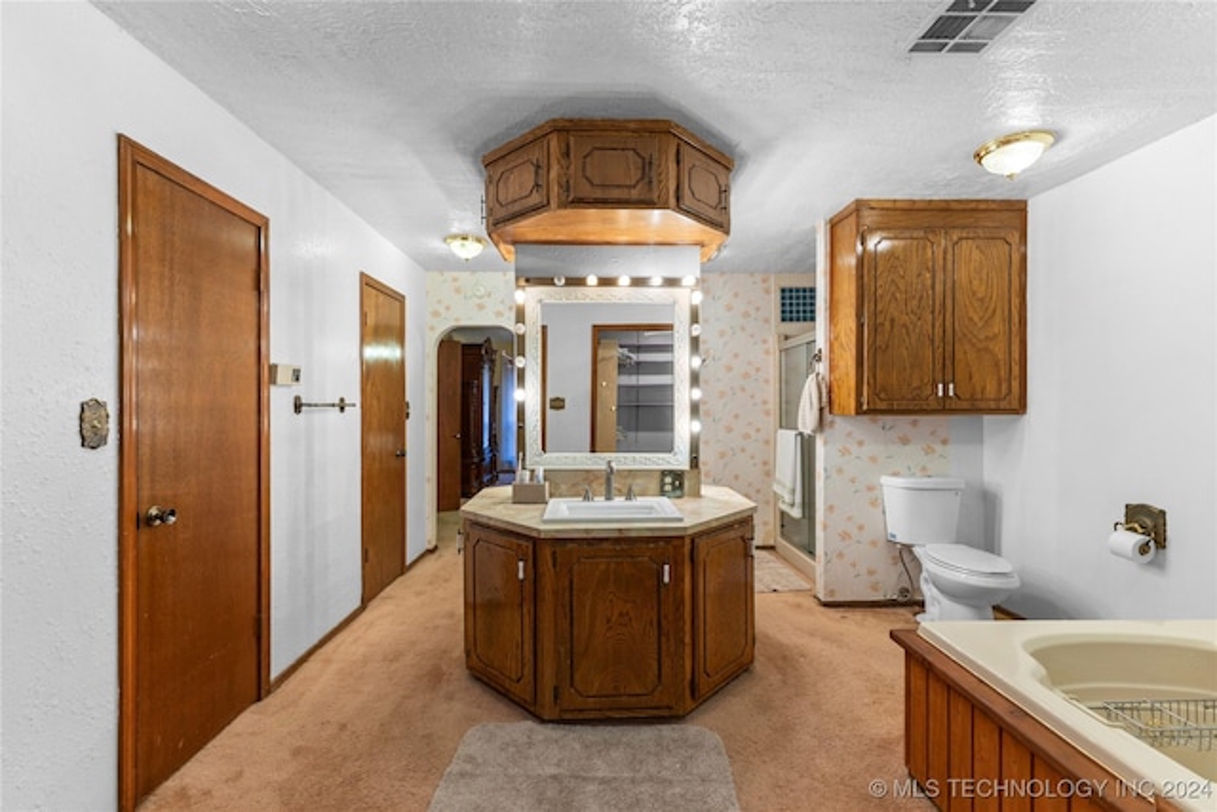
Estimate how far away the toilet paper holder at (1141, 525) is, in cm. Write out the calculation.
Endpoints: (1124, 510), (1167, 533)
Actual span ≈ 22.0 cm
Apparent span = sqrt((1167 - 1124)^2 + (533 - 510)^2) = 49 px
Focal length ≈ 570 px
Depth = focal length * actual span / apparent span = 570 * 22.0 / 49 = 255.9 cm
